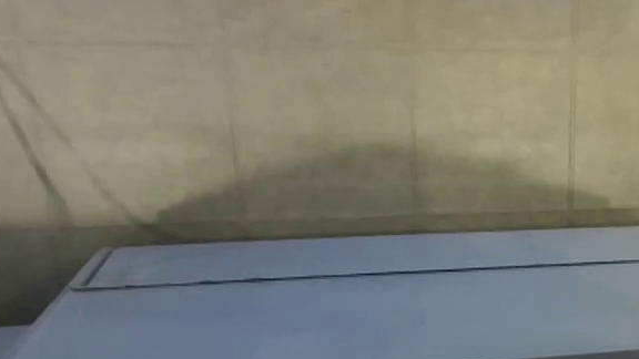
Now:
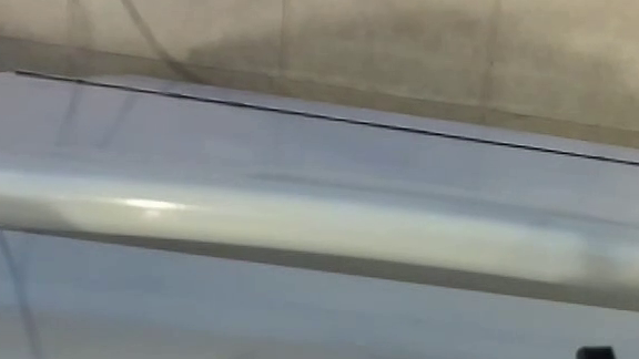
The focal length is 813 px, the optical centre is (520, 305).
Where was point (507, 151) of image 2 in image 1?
[473, 279]
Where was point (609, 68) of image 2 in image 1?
[510, 166]
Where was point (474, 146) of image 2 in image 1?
[448, 280]
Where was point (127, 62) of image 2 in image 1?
[104, 232]
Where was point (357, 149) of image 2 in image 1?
[382, 314]
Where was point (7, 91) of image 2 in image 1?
[99, 319]
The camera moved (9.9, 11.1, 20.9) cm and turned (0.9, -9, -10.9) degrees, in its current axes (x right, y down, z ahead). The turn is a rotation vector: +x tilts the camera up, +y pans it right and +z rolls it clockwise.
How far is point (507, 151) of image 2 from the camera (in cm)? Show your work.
In image 1: (473, 279)
Lens distortion: small
Corrected for the turn = (473, 279) rotated by (-0.9, 9, 10.9) degrees = (605, 295)
Disparity in y = 295 - 151 = 144 px
Pixels from centre = 295 - 305 = -10 px
Depth = (focal length * move down - pixels from centre * move ahead) / disparity = (813 * 11.1 - (-10) * 20.9) / 144 = (9024.3 - (-209)) / 144 = 9233.3 / 144 = 64.1 cm
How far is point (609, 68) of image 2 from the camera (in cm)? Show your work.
In image 1: (510, 166)
Lens distortion: small
Corrected for the turn = (510, 166) rotated by (-0.9, 9, 10.9) degrees = (663, 190)
Disparity in y = 190 - 68 = 122 px
Pixels from centre = 190 - 305 = -115 px
Depth = (focal length * move down - pixels from centre * move ahead) / disparity = (813 * 11.1 - (-115) * 20.9) / 122 = (9024.3 - (-2403.5)) / 122 = 11427.8 / 122 = 93.7 cm
